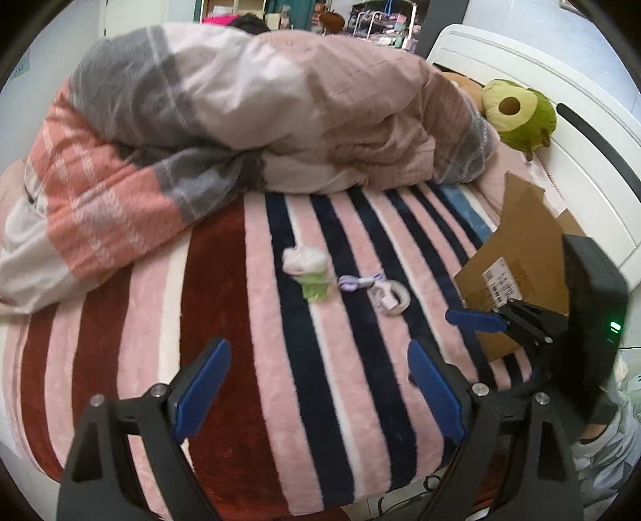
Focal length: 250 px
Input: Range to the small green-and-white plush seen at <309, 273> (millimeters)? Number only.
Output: 261
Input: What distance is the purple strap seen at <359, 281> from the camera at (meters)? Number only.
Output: 0.275
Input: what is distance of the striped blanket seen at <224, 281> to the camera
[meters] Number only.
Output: 0.254
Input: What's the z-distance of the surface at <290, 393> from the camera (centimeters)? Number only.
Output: 20.0
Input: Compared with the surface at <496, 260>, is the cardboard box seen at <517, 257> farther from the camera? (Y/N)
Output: N
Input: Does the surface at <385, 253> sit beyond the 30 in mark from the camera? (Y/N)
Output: N
